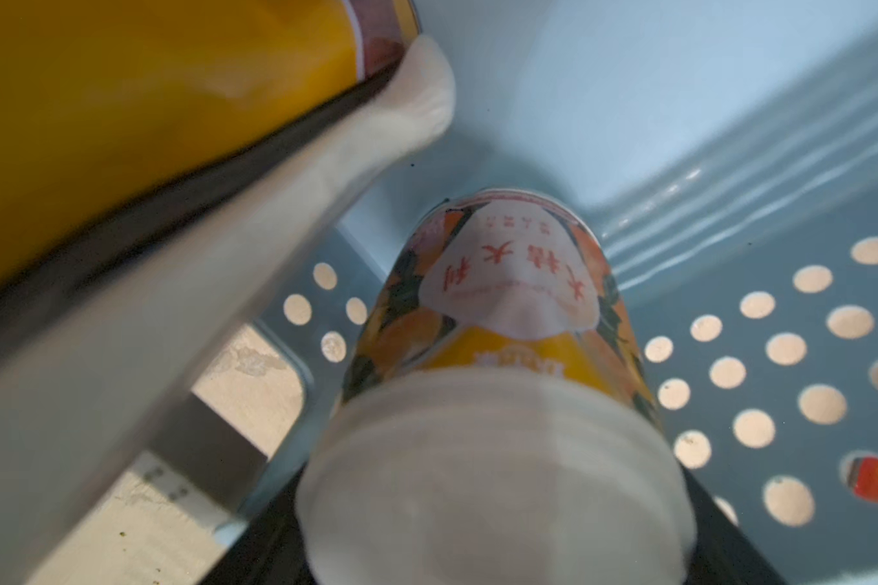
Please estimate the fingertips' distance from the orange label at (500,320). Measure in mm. 44 millimeters
